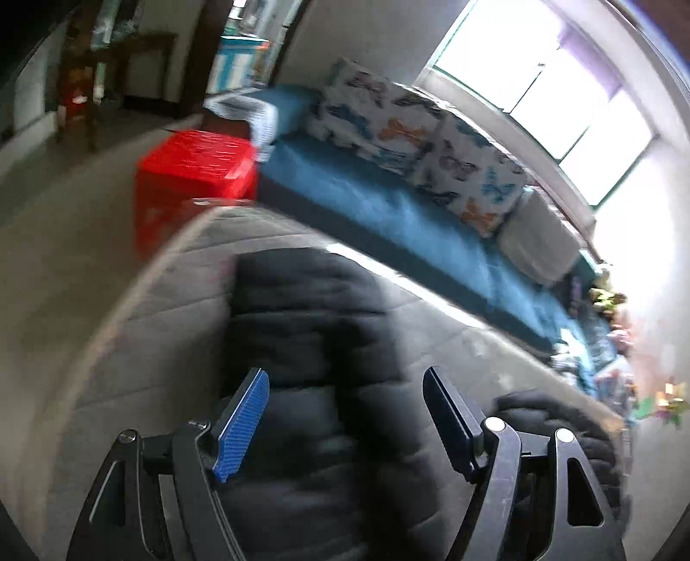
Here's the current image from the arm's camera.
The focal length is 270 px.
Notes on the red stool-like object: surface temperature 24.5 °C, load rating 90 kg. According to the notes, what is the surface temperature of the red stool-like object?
The notes give its surface temperature as 24.5 °C.
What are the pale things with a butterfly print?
They are cushions.
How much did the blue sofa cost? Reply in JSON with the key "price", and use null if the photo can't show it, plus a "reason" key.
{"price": null, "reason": "The photo does not show what the sofa cost."}
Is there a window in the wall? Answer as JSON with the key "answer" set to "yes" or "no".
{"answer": "yes"}
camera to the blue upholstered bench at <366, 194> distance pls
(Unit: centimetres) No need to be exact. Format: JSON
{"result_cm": 102}
